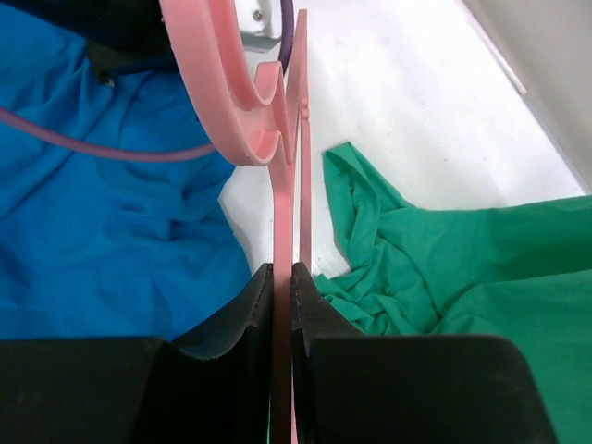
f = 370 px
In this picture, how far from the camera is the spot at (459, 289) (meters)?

I'd say 0.399 m.

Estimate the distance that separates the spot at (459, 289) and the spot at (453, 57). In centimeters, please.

They're about 30.2 cm apart.

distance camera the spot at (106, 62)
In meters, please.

The spot at (106, 62) sits about 0.268 m away.

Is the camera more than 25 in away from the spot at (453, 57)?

no

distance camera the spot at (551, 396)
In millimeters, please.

The camera is 241 mm from the spot at (551, 396).

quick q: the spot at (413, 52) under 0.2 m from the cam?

no

